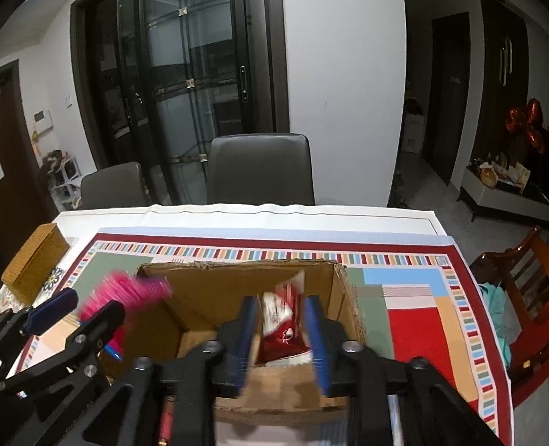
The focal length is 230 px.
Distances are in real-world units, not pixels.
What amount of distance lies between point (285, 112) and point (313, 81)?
22.4 cm

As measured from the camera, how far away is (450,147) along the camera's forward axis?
2.045m

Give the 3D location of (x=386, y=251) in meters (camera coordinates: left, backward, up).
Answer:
(-0.230, -0.443, -0.055)

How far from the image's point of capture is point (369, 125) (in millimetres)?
1075

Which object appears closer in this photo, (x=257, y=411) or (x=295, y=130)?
(x=257, y=411)

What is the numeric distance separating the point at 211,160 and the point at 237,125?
608 millimetres

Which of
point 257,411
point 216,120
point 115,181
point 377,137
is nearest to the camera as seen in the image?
point 257,411

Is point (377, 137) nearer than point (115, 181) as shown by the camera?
No

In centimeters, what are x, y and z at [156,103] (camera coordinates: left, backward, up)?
(77.9, -126.8, 80.1)

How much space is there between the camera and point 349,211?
56.0cm

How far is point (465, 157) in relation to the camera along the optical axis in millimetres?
1718

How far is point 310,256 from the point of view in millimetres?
448

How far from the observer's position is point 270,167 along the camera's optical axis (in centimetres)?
79.3

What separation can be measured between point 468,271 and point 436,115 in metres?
2.997

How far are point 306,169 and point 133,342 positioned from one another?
0.701 m

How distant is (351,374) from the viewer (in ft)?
0.199

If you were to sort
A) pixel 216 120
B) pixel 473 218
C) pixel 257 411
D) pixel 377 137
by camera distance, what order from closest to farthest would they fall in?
1. pixel 257 411
2. pixel 377 137
3. pixel 216 120
4. pixel 473 218

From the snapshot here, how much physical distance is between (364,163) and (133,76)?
1620 millimetres

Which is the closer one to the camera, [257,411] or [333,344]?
[333,344]

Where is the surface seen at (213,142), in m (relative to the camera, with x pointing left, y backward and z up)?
(0.227, -0.818, 0.301)

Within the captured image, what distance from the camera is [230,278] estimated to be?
0.813ft

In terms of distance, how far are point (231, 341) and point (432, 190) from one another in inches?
103.69

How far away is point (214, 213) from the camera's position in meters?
0.595
